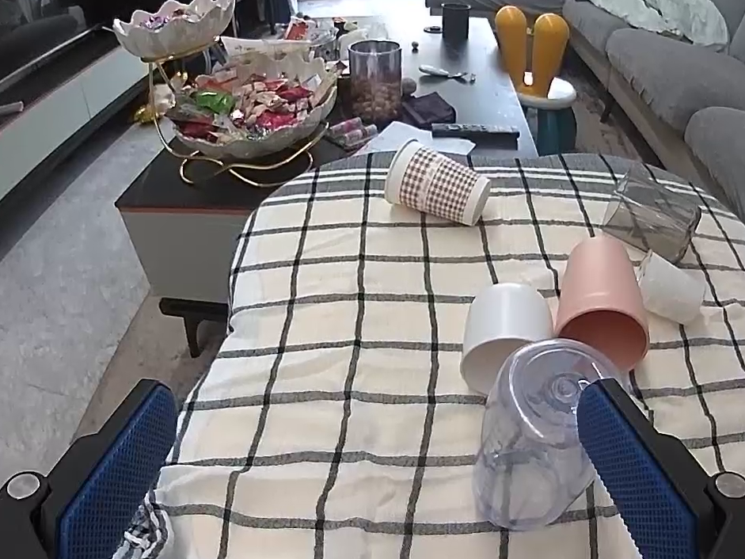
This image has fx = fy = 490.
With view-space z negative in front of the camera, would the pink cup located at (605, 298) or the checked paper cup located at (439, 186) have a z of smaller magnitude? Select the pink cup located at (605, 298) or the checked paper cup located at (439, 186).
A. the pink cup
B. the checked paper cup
A
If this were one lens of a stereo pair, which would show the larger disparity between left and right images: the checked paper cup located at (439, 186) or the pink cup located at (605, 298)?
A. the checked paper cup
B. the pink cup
B
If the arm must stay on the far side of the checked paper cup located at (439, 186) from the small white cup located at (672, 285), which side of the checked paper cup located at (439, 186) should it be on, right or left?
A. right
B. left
B
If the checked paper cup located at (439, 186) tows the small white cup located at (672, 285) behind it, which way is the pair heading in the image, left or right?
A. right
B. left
B
